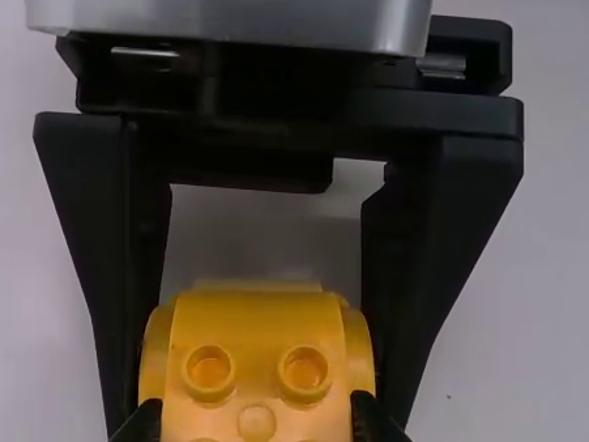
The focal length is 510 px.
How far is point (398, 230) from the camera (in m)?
0.133
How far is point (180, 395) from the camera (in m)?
0.085
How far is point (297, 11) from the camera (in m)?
0.057
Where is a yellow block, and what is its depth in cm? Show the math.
Position in the image: (256, 366)
Endpoints: (162, 416), (349, 416)
Size in the image = 349 − 162 = 187 px
Physical size ≈ 3.1 cm
Distance = focal length × physical size ÷ size in the image = 510 × 3.1 ÷ 187 = 8.5 cm
